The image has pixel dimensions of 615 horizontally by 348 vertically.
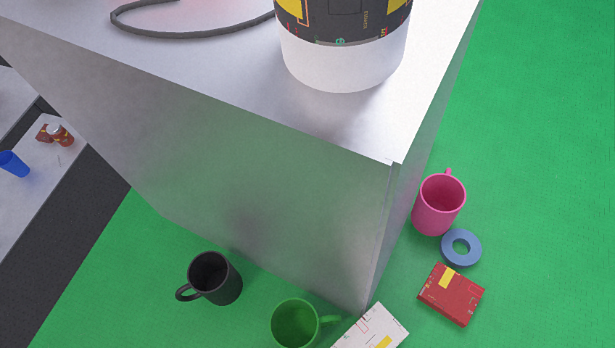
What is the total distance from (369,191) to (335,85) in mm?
76

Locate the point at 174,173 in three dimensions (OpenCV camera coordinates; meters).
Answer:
(-0.165, 0.000, 0.483)

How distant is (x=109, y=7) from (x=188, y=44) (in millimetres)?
92

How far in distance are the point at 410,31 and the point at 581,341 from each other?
2.074 ft

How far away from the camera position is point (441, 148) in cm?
83.7

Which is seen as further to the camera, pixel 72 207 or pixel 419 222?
pixel 72 207

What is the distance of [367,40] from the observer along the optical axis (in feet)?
0.740

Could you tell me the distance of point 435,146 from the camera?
2.756ft

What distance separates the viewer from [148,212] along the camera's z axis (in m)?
0.817

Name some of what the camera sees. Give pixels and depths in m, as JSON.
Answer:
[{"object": "mug", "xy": [440, 199], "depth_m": 0.756}, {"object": "box", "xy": [450, 294], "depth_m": 0.662}]

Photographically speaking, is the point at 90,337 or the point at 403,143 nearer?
the point at 403,143

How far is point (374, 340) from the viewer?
596mm

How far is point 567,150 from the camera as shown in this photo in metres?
0.810

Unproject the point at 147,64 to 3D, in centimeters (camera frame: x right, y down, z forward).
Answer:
(-11.9, -8.1, 29.0)

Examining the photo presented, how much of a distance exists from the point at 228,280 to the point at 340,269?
0.245m

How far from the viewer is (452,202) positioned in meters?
0.726

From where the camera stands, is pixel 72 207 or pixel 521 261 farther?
pixel 72 207

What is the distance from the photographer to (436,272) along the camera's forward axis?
2.236ft
